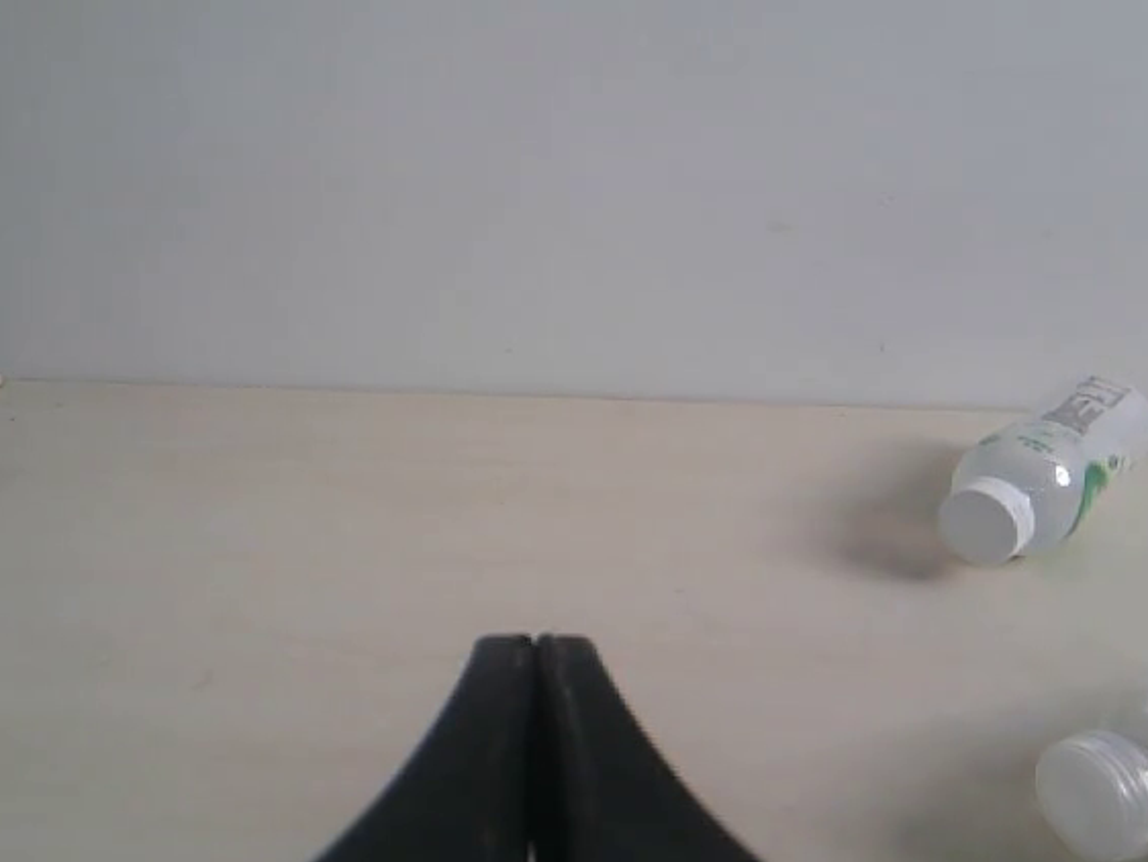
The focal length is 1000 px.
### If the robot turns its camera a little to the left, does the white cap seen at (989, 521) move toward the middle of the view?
no

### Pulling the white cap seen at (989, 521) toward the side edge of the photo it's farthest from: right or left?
left

